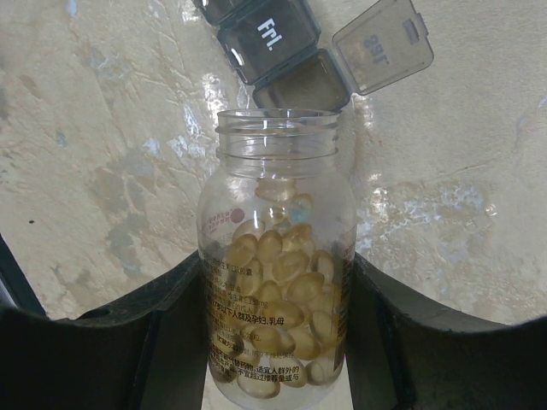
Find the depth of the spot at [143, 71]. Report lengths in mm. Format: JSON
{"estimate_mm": 173}
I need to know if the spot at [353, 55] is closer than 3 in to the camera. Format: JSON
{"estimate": false}
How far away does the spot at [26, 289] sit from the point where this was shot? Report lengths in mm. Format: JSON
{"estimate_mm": 232}
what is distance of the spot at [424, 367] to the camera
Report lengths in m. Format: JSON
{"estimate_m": 0.058}
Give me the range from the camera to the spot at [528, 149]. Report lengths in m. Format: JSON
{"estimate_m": 0.168}
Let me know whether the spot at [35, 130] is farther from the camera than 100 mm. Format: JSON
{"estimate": true}
